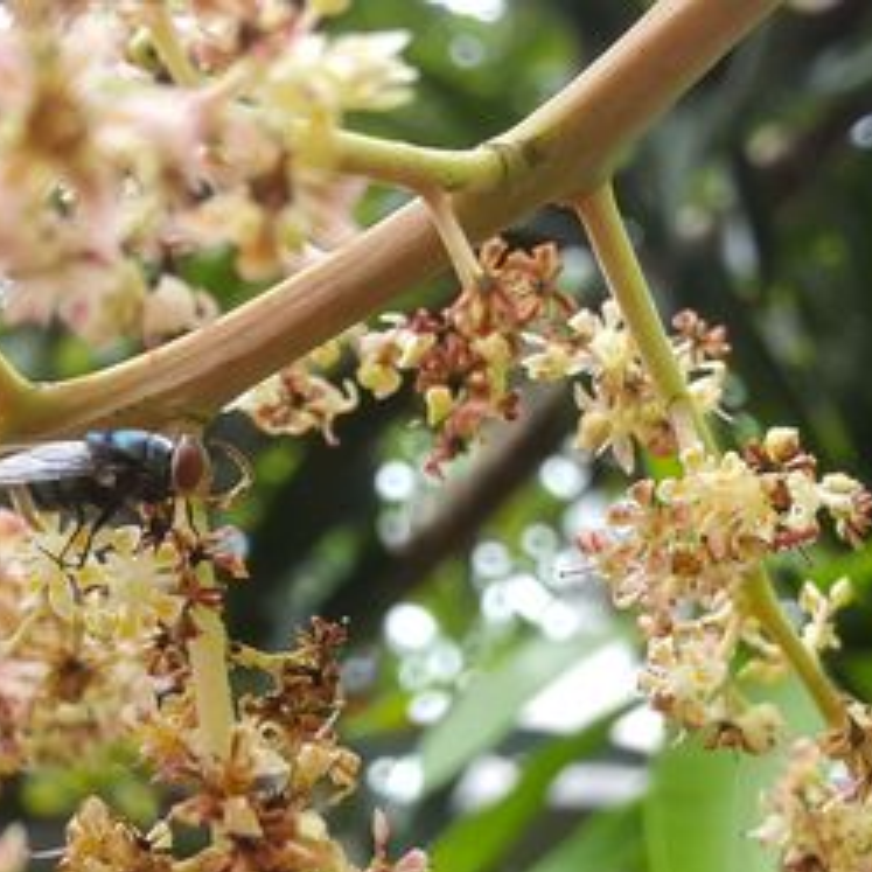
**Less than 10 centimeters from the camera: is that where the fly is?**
no

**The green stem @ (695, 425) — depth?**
roughly 17.3 centimeters

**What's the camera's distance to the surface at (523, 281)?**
roughly 17.1 centimeters

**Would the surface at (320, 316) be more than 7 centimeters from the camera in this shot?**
yes

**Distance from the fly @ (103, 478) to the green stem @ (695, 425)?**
roughly 2.8 centimeters

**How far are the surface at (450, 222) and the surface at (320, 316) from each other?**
roughly 0.7 centimeters

